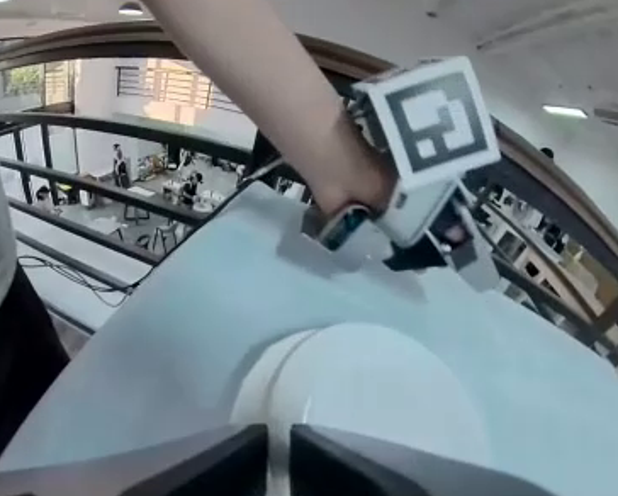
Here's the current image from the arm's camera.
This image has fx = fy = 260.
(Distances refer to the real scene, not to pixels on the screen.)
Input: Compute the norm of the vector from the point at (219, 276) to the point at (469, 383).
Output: 0.244 meters
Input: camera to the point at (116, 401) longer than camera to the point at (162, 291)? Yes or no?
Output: no
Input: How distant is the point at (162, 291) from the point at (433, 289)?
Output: 0.310 meters
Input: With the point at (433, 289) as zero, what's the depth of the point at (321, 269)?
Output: -0.054 meters
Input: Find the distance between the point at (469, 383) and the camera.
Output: 0.197 meters
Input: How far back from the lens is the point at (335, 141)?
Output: 0.186 meters
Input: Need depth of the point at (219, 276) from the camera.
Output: 0.201 meters
